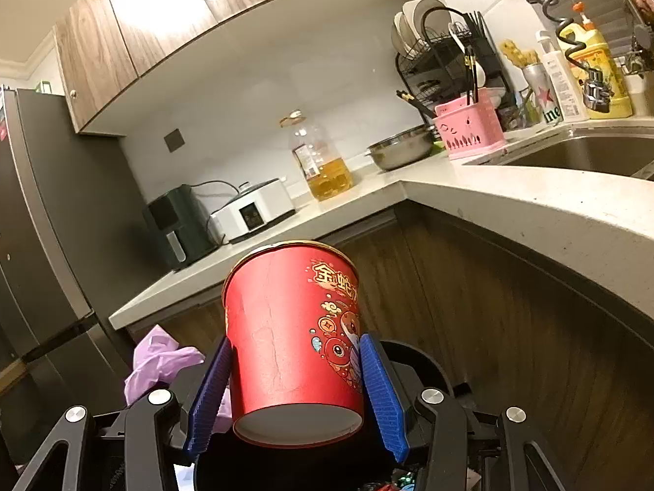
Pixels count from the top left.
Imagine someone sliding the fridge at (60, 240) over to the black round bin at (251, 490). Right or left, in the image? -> right
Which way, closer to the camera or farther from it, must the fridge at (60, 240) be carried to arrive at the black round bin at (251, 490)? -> closer
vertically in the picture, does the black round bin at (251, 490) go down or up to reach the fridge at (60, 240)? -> up
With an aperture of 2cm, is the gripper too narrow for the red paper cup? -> yep
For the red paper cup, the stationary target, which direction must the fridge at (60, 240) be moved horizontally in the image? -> right
